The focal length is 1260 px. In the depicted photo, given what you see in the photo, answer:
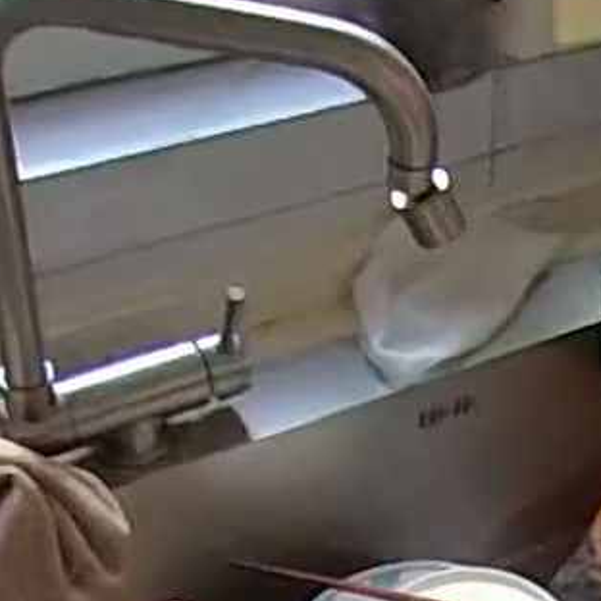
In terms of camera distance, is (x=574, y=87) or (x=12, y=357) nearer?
(x=12, y=357)

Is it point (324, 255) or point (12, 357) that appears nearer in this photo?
point (12, 357)

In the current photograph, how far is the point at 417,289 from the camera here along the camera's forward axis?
0.898 meters

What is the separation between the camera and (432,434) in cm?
87.4

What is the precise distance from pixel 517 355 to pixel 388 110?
35.4 centimetres

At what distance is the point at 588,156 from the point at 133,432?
0.414 m

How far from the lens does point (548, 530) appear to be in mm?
979

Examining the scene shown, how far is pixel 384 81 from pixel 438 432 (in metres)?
0.374

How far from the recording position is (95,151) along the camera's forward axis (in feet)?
2.637

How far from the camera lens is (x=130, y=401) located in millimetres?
767

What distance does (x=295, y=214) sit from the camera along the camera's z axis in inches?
35.09

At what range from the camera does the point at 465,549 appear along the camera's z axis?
0.959 metres

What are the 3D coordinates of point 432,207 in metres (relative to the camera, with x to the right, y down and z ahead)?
(0.062, -0.044, 0.598)

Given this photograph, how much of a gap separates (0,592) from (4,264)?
167mm

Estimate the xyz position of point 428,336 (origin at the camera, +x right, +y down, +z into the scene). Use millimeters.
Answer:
(88, 24, 869)

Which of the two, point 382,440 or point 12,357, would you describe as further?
point 382,440

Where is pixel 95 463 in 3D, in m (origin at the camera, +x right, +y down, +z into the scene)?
(-0.122, 0.098, 0.772)

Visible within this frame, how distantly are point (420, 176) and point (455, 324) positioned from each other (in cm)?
31.5

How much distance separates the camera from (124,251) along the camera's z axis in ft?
2.793

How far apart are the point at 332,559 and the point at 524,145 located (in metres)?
0.334

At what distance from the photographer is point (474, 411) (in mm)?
883
